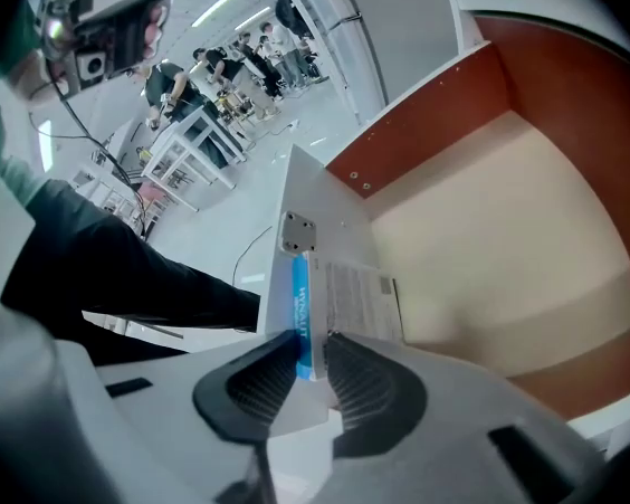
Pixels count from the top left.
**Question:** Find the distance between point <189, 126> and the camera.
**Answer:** The camera sees point <189, 126> at a depth of 1.165 meters.

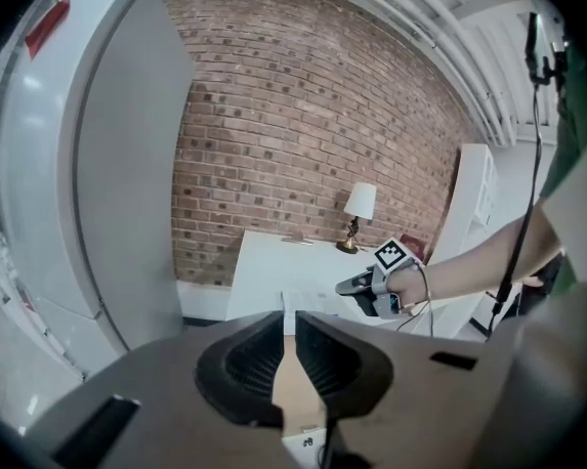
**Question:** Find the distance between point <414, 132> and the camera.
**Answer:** The camera sees point <414, 132> at a depth of 0.833 meters.

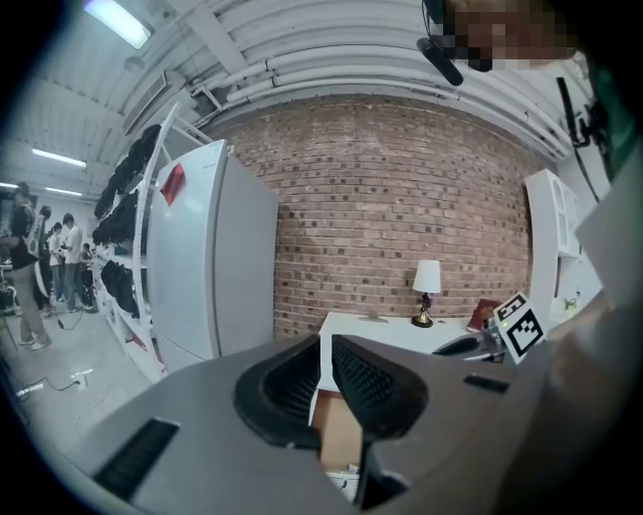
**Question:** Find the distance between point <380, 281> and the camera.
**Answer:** The camera sees point <380, 281> at a depth of 0.920 meters.

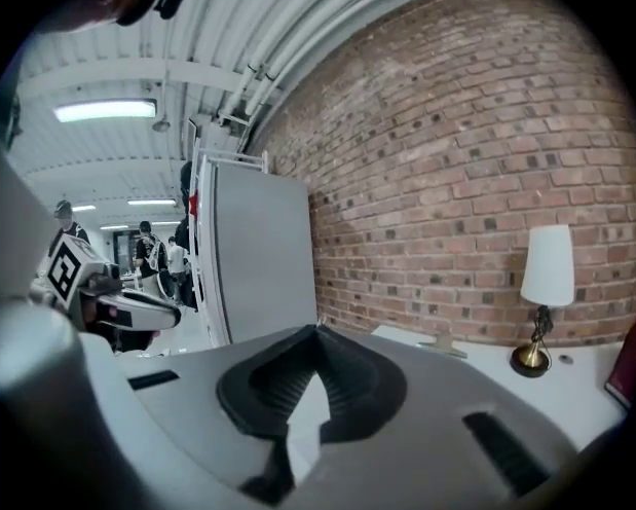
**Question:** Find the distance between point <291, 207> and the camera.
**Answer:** The camera sees point <291, 207> at a depth of 0.784 meters.

